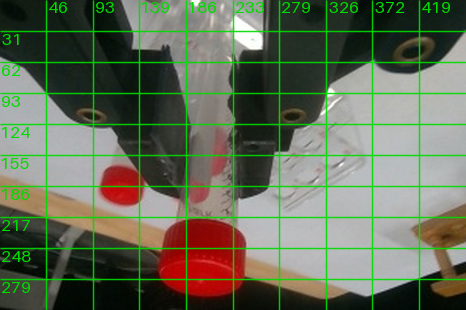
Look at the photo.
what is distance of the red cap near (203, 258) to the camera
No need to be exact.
Around 6cm.
